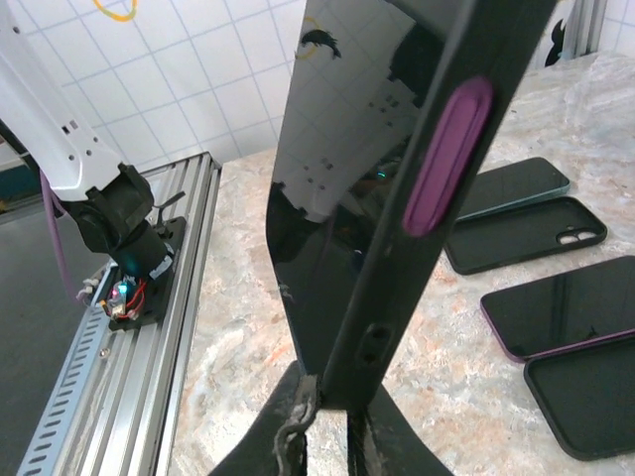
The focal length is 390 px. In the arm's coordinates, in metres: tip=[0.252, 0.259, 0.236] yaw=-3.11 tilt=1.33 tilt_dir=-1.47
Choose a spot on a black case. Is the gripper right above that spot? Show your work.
Black case: at (523, 233)
Where the gripper would land: below the image
Offset right in the image ≈ 0.154 m
Offset up in the image ≈ 0.261 m
Image right, in the arm's axes = (cos(yaw), sin(yaw)) = (cos(-3.11), sin(-3.11)) = (-1.000, -0.032)
Image up, in the arm's axes = (-sin(yaw), cos(yaw)) = (0.032, -1.000)
Move = offset right × image right + offset up × image up = 0.154 × (-1.000, -0.032) + 0.261 × (0.032, -1.000) = (-0.146, -0.266) m
New position = tip + move = (0.252, 0.259) + (-0.146, -0.266) = (0.106, -0.007) m
Distance to move = √((-0.146)² + (-0.266)²) = 0.303 m
Lined up (within 0.02 m)? 0.303 ≥ 0.02, so no
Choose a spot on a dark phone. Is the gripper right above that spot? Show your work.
Dark phone: at (582, 306)
Where the gripper would land: below the image
Offset right in the image ≈ 0.166 m
Offset up in the image ≈ 0.161 m
Image right, in the arm's axes = (cos(yaw), sin(yaw)) = (cos(-3.11), sin(-3.11)) = (-1.000, -0.032)
Image up, in the arm's axes = (-sin(yaw), cos(yaw)) = (0.032, -1.000)
Move = offset right × image right + offset up × image up = 0.166 × (-1.000, -0.032) + 0.161 × (0.032, -1.000) = (-0.161, -0.166) m
New position = tip + move = (0.252, 0.259) + (-0.161, -0.166) = (0.091, 0.093) m
Distance to move = √((-0.161)² + (-0.166)²) = 0.231 m
Lined up (within 0.02 m)? 0.231 ≥ 0.02, so no
